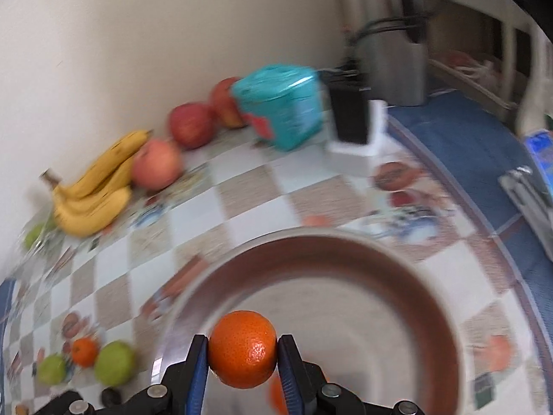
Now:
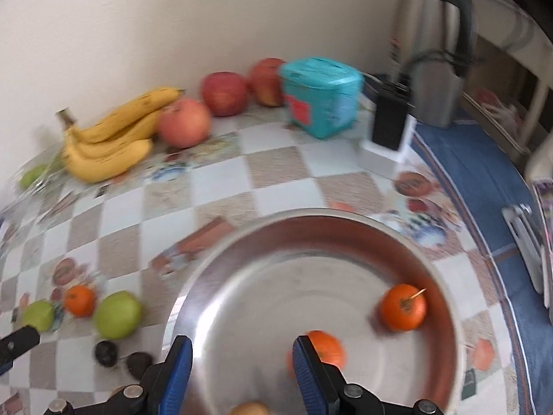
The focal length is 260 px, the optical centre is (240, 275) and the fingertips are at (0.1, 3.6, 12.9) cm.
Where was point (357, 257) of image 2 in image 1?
[335, 272]
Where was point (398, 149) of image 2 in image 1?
[368, 141]
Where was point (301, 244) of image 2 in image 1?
[275, 270]
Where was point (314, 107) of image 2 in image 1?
[272, 120]
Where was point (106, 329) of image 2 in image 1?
[107, 378]
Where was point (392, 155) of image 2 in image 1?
[362, 150]
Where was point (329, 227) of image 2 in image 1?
[299, 248]
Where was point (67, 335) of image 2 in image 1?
[78, 385]
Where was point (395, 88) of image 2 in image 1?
[344, 77]
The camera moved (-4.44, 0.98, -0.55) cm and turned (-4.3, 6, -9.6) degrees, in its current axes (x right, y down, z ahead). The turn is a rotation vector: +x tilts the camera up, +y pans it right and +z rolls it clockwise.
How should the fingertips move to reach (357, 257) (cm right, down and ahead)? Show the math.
Match in image 1: (335, 272)
Lens distortion: small
Without the rotation = (335, 272) rotated by (4.3, -6, 9.6) degrees = (306, 266)
Disparity in x = 306 - 357 = -51 px
Pixels from centre = 306 - 240 = 66 px
Depth = (focal length * move right - pixels from centre * move ahead) / disparity = (260 * (-4.44) - 66 * (-0.55)) / (-51) = (-1154.4 - (-36.3)) / (-51) = -1118.1 / (-51) = 21.9 cm
Right of the camera: about 10.5 cm
Down from the camera: about -1.7 cm
From the fingertips = (right, down, depth) - fingertips = (10.5, -1.7, 21.9) - (0.1, 3.6, 12.9) = (10.4, -5.3, 9.0) cm
Would closing now pinch that exact spot? no
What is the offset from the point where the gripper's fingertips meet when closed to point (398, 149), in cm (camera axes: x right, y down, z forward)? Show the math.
Match in image 1: (368, 141)
Lens distortion: too large to triangulate
Estimated depth: about 21.2 cm
Right of the camera: about 16.6 cm
Down from the camera: about -13.2 cm
From the fingertips = (right, down, depth) - fingertips = (16.6, -13.2, 21.2) - (0.1, 3.6, 12.9) = (16.5, -16.8, 8.3) cm
Would closing now pinch that exact spot? no
